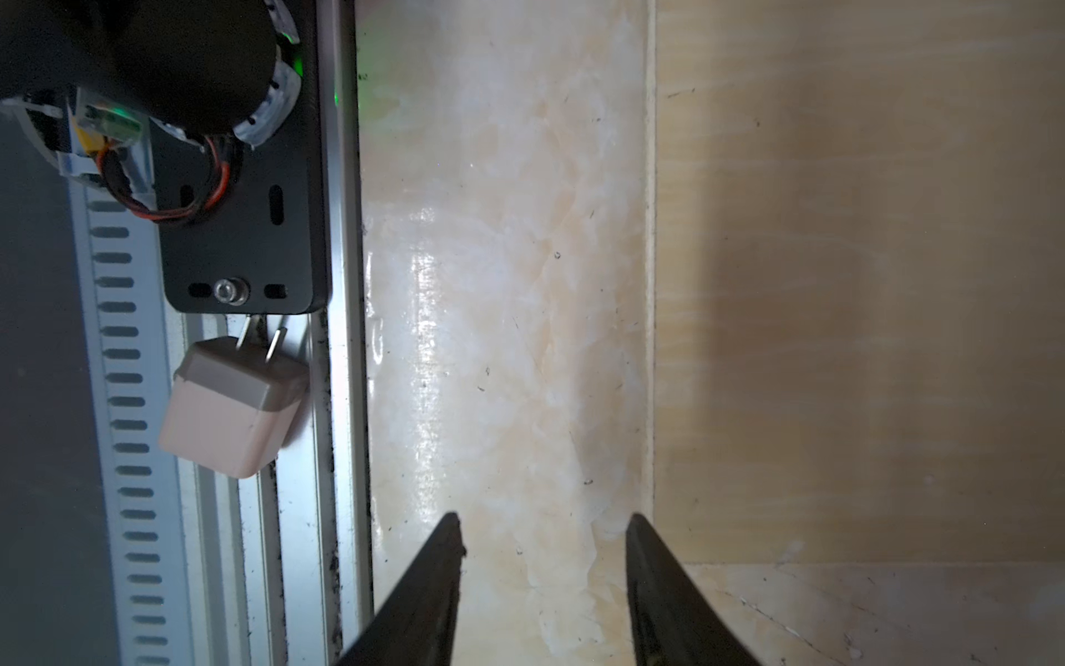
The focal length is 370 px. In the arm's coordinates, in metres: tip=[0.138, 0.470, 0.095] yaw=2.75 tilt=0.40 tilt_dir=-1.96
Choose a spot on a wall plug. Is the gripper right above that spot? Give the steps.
Wall plug: pixel (231, 415)
Where the gripper would land: (538, 428)
Error right in the picture ≈ -0.129 m
Error up in the picture ≈ 0.011 m
Picture right, in the arm's axes = (cos(yaw), sin(yaw)) = (cos(2.75), sin(2.75)) = (-0.924, 0.382)
Picture up, in the arm's axes = (-sin(yaw), cos(yaw)) = (-0.382, -0.924)
Move = error right · picture right + error up · picture up = -0.129 · (-0.924, 0.382) + 0.011 · (-0.382, -0.924) = (0.115, -0.059) m
New position = tip + move = (0.138, 0.470) + (0.115, -0.059) = (0.253, 0.411) m
Length of the move = √(0.115² + (-0.059)²) = 0.129 m
Lined up (within 0.02 m)? 0.129 ≥ 0.02, so no
